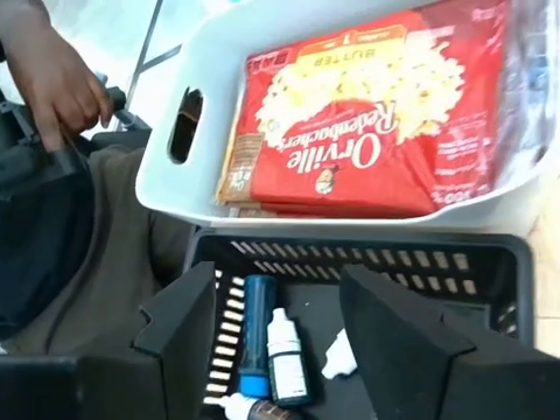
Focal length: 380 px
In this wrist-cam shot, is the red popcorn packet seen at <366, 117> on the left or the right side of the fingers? Right for the red popcorn packet seen at <366, 117>.
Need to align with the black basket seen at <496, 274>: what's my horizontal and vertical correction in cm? 8.7 cm to the right and 1.7 cm down, roughly.
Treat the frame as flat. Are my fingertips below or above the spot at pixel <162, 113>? In the frame, the fingertips are below the spot at pixel <162, 113>.
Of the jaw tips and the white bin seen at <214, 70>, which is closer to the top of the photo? The white bin seen at <214, 70> is nearer the top of the photo than the jaw tips.
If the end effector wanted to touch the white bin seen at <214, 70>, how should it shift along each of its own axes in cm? You'd move 2.9 cm to the left, 5.5 cm up and 18.6 cm forward.
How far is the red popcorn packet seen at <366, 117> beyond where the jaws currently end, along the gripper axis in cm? 9.5 cm or so.
